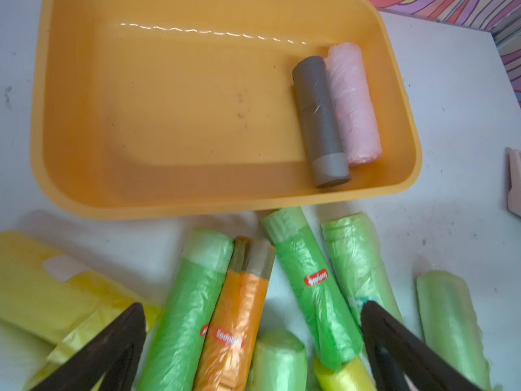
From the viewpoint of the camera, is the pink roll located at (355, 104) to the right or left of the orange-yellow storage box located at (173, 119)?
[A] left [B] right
B
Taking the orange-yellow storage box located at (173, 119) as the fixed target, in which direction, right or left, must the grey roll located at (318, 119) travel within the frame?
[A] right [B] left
B
